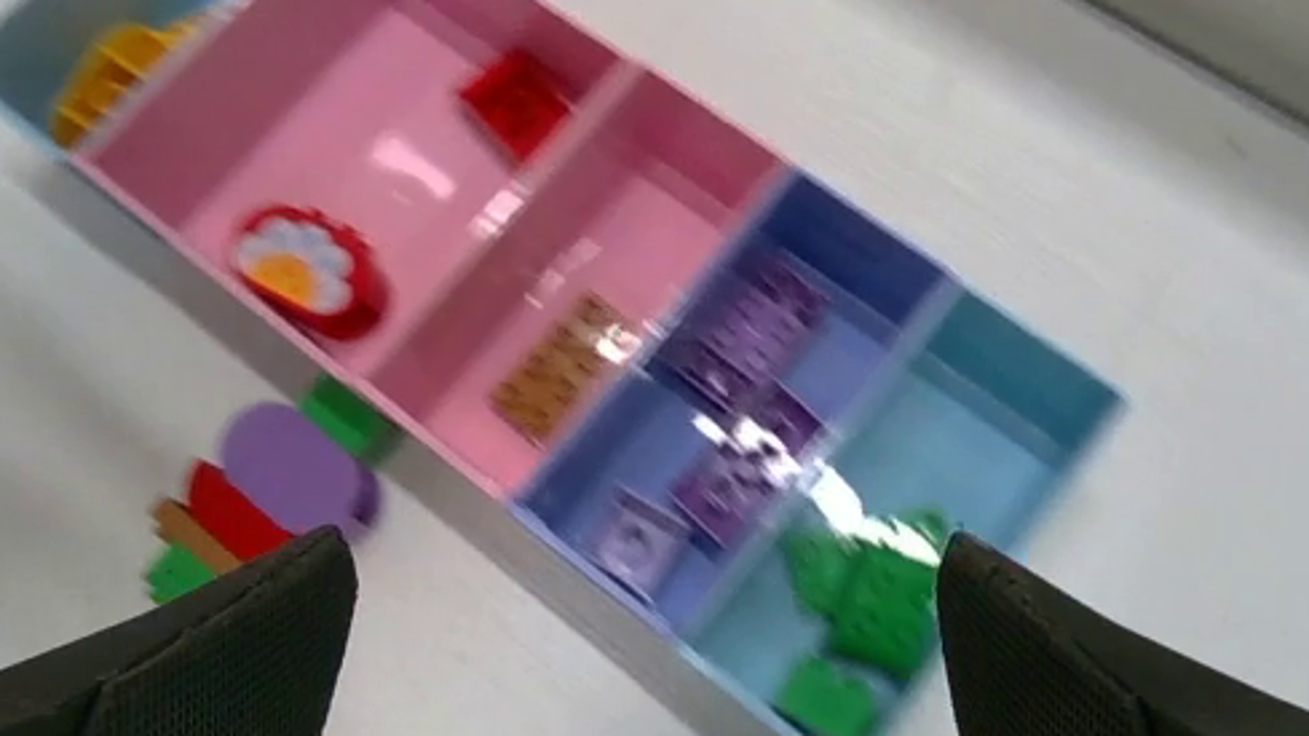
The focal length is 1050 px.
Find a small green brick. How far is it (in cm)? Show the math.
Pixel: (354, 424)
Edge pixels: (312, 391), (389, 453)
Apparent size = sqrt((389 - 312)**2 + (453 - 391)**2) = 99 px
Real size ~ 3.9 cm
Distance = focal length * real size / apparent size = 1050 * 3.9 / 99 = 41.4 cm
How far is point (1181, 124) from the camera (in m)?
0.472
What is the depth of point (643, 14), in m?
0.496
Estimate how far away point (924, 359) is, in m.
0.441
